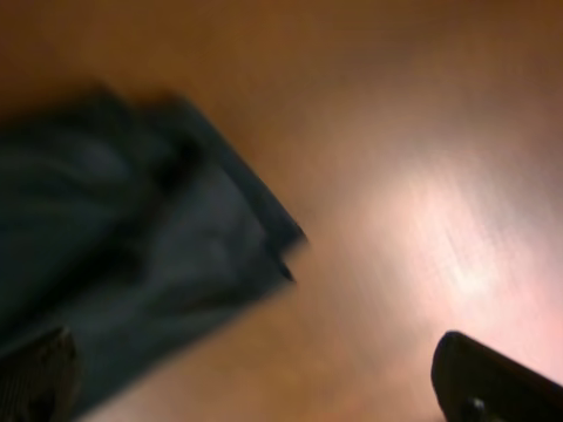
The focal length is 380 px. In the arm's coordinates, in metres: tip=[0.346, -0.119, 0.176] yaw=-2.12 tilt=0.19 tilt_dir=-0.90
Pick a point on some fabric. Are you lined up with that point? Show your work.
Fabric: at (93, 223)
Where the gripper would land: (240, 196)
Offset right in the image ≈ -0.103 m
Offset up in the image ≈ -0.018 m
Image right, in the arm's axes = (cos(yaw), sin(yaw)) = (cos(-2.12), sin(-2.12)) = (-0.522, -0.853)
Image up, in the arm's axes = (-sin(yaw), cos(yaw)) = (0.853, -0.522)
Move = offset right * image right + offset up * image up = -0.103 * (-0.522, -0.853) + (-0.018) * (0.853, -0.522) = (0.038, 0.097) m
New position = tip + move = (0.346, -0.119) + (0.038, 0.097) = (0.384, -0.022) m
Length of the move = sqrt(0.038^2 + 0.097^2) = 0.104 m
Lined up (within 0.02 m)? 0.104 >= 0.02, so no
